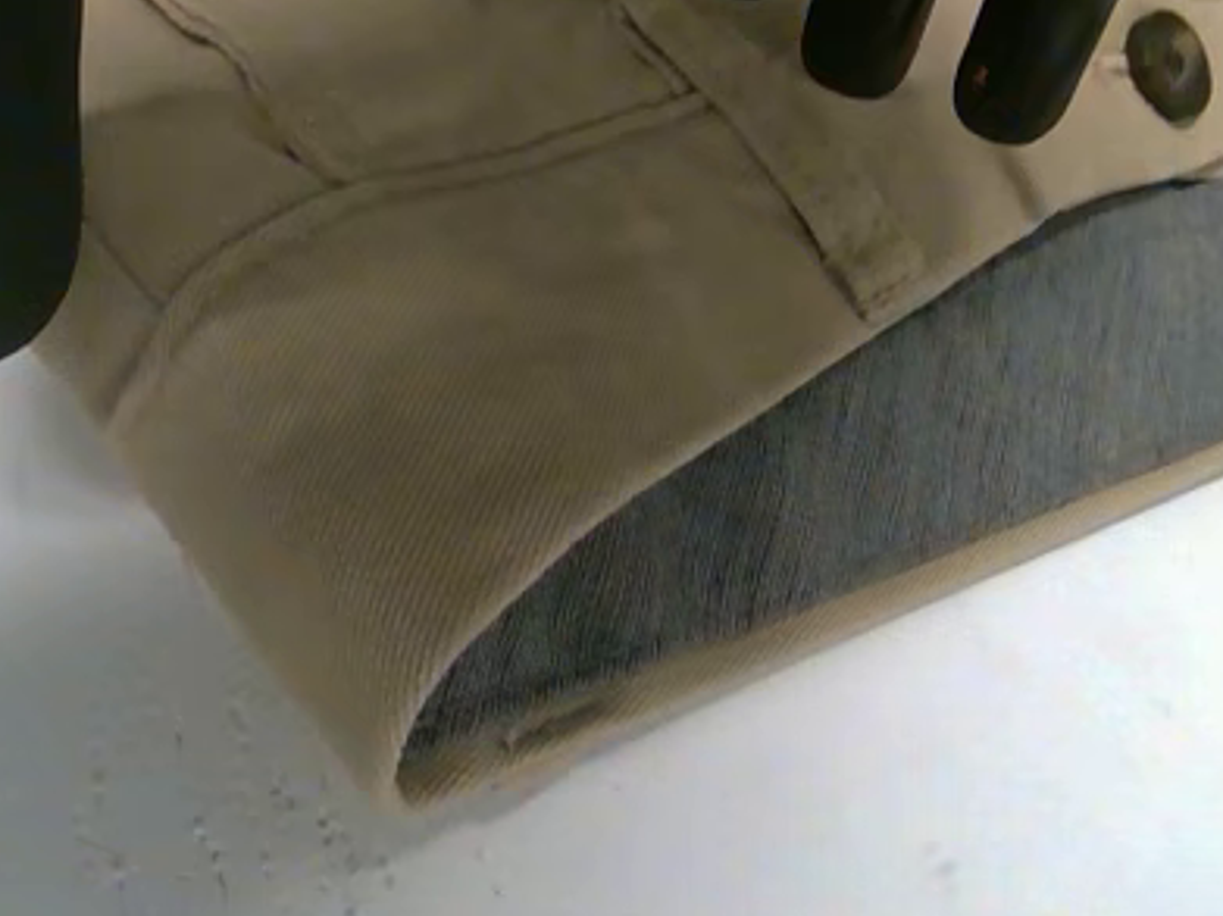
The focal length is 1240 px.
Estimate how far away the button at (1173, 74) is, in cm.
19.2
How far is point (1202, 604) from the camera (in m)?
0.16
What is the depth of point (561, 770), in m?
0.12
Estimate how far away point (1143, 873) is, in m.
0.14
